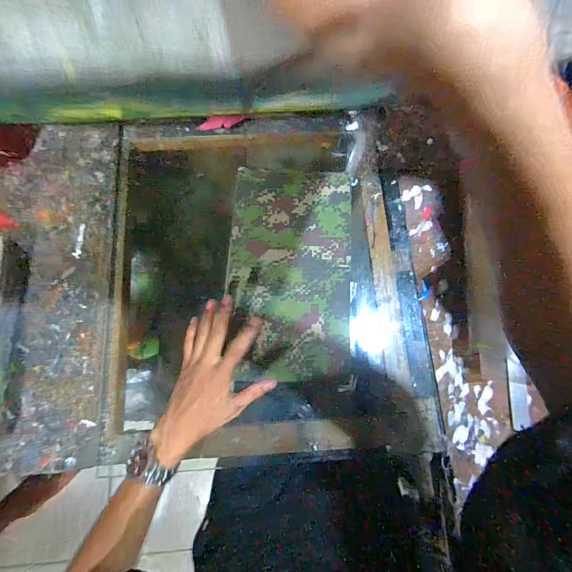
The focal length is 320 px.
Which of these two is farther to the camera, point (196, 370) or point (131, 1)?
point (131, 1)

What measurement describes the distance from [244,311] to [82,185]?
38.1 cm

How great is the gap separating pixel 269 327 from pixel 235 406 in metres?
0.138

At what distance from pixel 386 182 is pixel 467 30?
50.1 centimetres

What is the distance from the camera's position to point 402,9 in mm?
113

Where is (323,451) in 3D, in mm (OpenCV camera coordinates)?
(56, 248, 475)

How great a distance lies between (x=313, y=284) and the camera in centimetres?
53.2

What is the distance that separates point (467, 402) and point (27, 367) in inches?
27.03

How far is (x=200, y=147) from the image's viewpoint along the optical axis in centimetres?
62.6

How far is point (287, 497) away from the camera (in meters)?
0.456

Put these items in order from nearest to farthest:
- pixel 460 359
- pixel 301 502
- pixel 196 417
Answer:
pixel 196 417
pixel 301 502
pixel 460 359

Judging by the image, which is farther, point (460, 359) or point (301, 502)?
point (460, 359)

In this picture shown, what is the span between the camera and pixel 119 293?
1.746 ft

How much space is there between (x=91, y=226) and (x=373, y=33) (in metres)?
0.580

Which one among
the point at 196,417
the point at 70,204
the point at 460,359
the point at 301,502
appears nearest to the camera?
the point at 196,417

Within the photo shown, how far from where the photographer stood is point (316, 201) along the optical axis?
56.9 cm

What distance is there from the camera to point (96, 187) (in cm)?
57.5

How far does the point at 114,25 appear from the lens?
0.538m

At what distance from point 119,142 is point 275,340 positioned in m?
0.471

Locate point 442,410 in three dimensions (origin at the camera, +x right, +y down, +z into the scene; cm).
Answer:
(24.4, 19.4, 49.4)

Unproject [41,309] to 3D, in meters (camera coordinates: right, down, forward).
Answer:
(-0.397, 0.038, 0.513)

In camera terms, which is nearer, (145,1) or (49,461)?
(49,461)

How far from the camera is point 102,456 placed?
47.1cm
